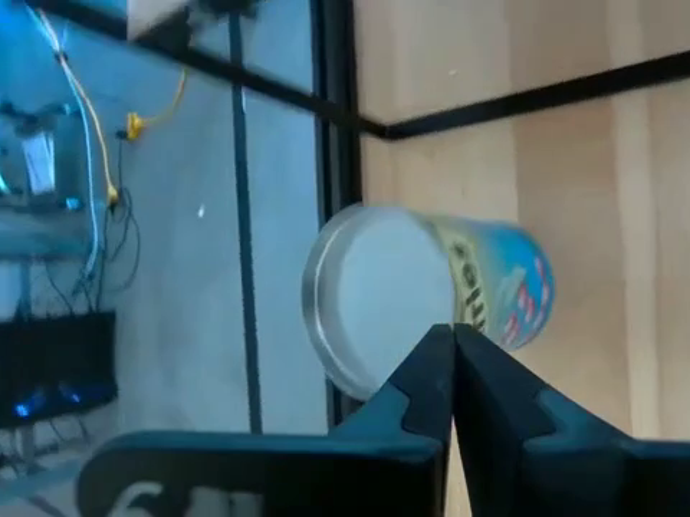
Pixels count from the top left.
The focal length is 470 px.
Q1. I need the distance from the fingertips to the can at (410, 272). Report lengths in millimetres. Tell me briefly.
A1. 53mm.

